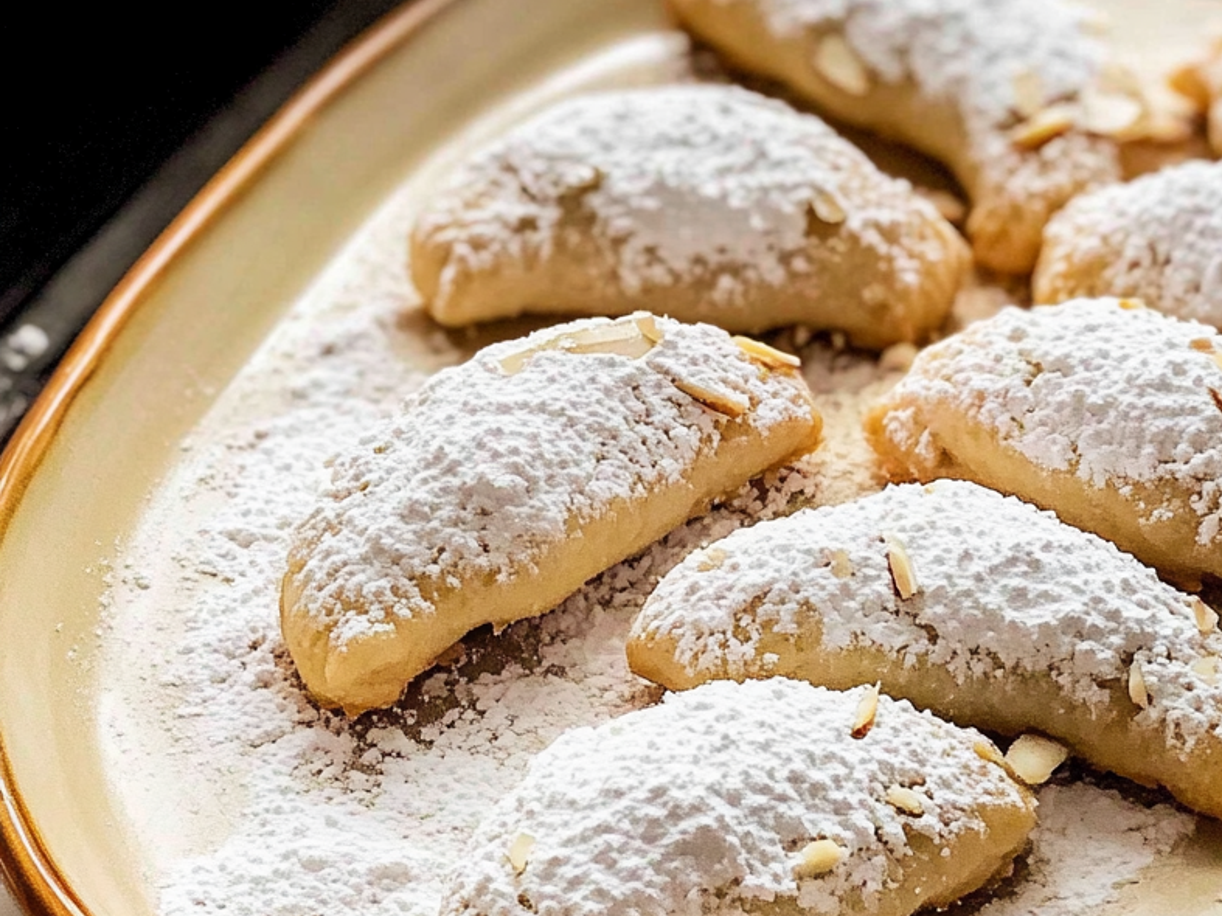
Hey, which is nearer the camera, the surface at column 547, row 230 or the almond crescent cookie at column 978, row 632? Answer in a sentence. The almond crescent cookie at column 978, row 632 is in front.
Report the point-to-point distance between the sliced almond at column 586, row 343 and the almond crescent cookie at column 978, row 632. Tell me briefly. Around 6.6 centimetres, point to point.
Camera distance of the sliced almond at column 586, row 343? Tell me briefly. Looks like 35.7 centimetres.
